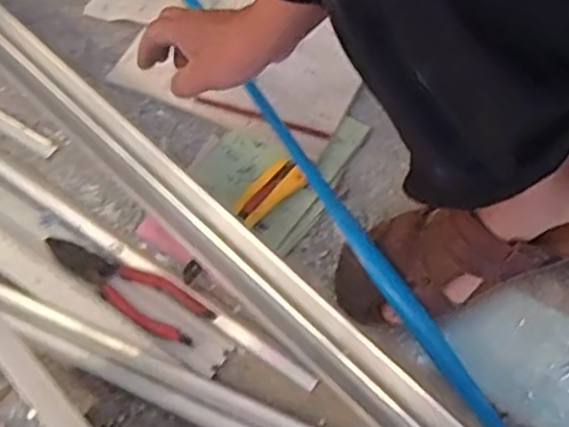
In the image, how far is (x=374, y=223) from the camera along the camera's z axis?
2.254 feet

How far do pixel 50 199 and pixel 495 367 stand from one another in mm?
461

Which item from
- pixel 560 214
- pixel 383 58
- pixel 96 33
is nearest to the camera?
pixel 383 58

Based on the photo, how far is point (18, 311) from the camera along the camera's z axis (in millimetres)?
668

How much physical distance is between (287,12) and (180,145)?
23.9 cm

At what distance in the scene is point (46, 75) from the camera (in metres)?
0.713

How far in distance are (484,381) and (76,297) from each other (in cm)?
37.9

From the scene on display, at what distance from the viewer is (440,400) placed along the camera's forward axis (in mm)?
608

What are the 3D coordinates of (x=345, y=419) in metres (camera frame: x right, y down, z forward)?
(0.053, 0.178, 0.608)

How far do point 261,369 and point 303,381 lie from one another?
0.127 feet

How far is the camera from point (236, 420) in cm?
60.9

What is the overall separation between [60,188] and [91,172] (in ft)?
0.118

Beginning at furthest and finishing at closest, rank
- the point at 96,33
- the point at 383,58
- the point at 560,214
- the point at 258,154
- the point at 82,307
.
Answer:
the point at 96,33, the point at 258,154, the point at 82,307, the point at 560,214, the point at 383,58

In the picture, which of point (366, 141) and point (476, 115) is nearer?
point (476, 115)

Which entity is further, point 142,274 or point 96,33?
point 96,33

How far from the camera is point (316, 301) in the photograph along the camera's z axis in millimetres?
660

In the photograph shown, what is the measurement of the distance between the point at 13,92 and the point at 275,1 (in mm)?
380

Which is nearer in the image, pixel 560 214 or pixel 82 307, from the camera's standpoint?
pixel 560 214

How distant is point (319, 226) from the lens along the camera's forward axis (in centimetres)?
69.3

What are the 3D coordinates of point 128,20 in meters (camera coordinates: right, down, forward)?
(-0.181, -0.223, 0.822)

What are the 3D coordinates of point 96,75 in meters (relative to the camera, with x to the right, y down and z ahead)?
(-0.208, -0.153, 0.788)

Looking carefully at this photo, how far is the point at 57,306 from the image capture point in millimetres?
662

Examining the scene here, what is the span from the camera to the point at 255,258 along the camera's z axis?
0.665 meters
